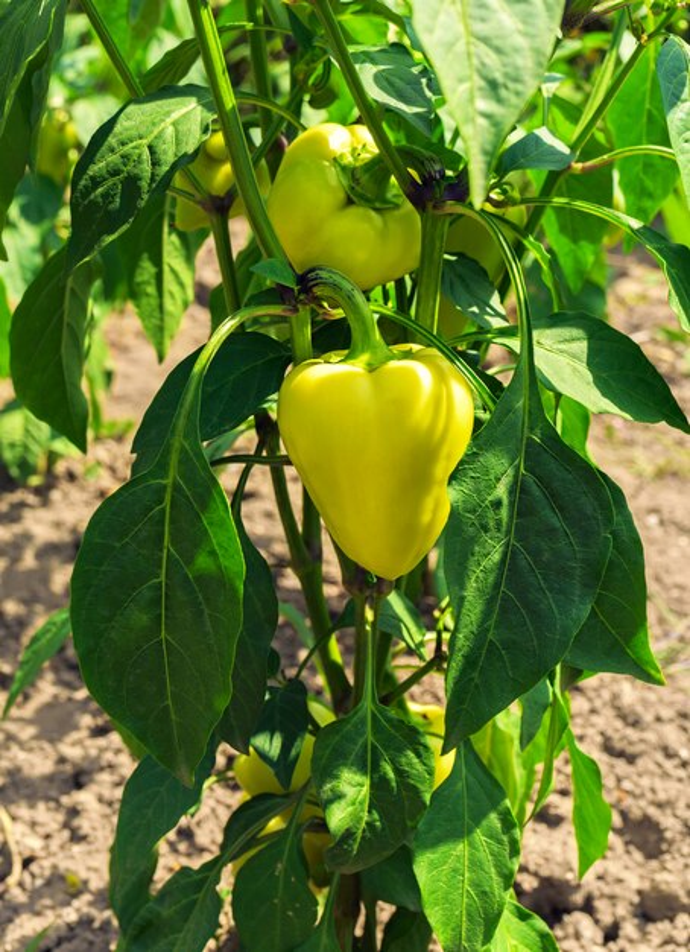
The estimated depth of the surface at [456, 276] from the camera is 31.9 inches.
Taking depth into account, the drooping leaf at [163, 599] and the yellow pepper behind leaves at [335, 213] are 6.5 inches apart.
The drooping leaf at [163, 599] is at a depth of 28.8 inches.
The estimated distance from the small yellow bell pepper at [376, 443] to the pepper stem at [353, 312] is 2.0 inches.
